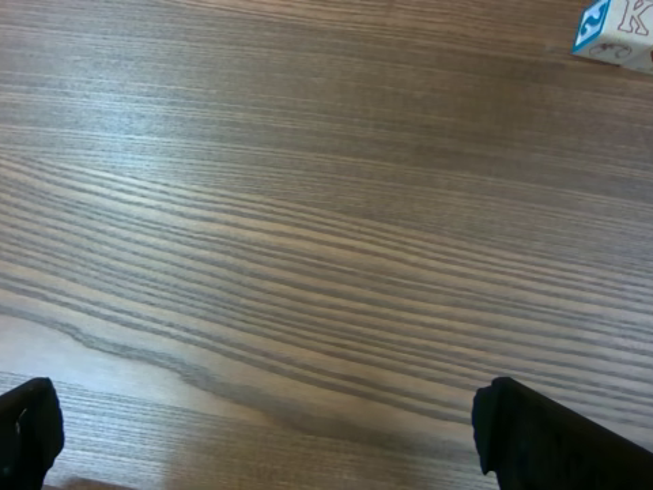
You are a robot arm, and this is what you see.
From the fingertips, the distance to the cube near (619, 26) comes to 29.7 cm.
